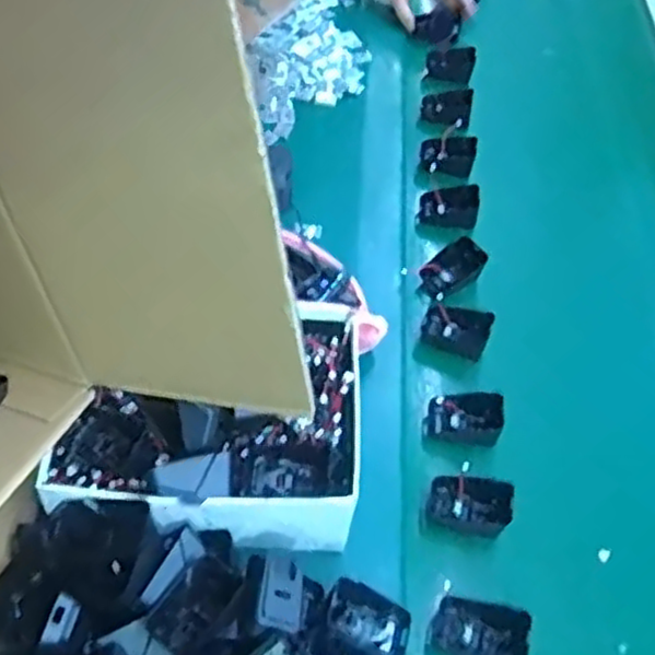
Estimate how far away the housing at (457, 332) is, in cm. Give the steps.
Opposite edges: (423, 317), (488, 339)
Physical size ≈ 6.9 cm
Apparent size = sqrt((488 - 423)^2 + (339 - 317)^2) = 69 px
Focal length ≈ 800 px
Depth = focal length * physical size / apparent size = 800 * 6.9 / 69 = 80.0 cm
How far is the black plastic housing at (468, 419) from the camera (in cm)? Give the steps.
Opposite edges: (424, 419), (504, 419)
Physical size ≈ 7.5 cm
Apparent size = 504 - 424 = 80 px
Depth = focal length * physical size / apparent size = 800 * 7.5 / 80 = 75.0 cm
